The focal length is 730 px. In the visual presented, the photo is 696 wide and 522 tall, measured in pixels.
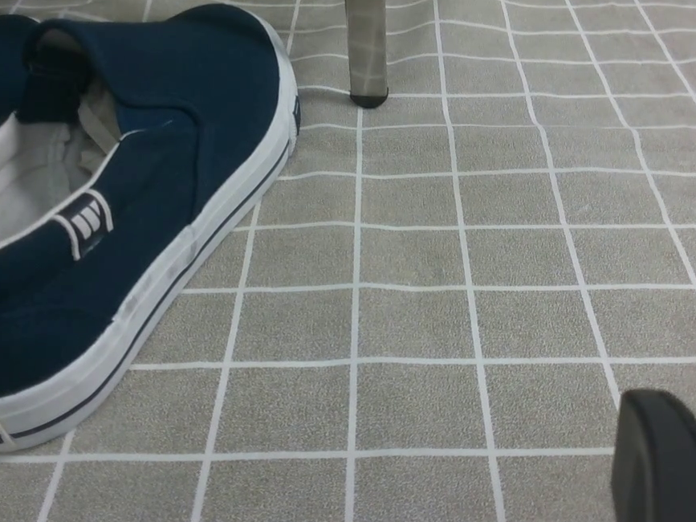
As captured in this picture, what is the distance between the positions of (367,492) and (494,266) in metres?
0.120

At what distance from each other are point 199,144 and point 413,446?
152mm

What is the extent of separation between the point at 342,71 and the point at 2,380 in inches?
10.56

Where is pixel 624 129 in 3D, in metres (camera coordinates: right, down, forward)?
(0.150, -0.071, 0.387)

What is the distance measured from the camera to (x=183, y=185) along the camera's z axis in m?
0.295

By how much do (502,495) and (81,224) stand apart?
163 millimetres

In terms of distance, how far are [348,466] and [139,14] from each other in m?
0.370

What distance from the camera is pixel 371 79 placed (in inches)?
15.70

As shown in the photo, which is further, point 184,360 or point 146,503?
point 184,360

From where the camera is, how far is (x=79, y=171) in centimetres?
33.1

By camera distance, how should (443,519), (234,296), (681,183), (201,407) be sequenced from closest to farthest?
(443,519)
(201,407)
(234,296)
(681,183)

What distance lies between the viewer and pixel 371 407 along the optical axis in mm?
263

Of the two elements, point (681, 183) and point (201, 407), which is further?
point (681, 183)

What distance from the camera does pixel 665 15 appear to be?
1.589ft

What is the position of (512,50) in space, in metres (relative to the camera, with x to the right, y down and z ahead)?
(0.103, -0.132, 0.454)

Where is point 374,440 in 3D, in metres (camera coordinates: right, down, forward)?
(0.009, 0.063, 0.253)

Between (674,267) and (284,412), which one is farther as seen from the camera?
(674,267)

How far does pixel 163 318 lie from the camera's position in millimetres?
298

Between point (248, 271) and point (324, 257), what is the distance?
0.109 ft

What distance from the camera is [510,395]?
10.41 inches

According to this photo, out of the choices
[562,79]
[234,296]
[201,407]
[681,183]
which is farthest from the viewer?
[562,79]

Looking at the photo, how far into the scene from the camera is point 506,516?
0.757 feet

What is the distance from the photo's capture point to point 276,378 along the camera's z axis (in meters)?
0.273
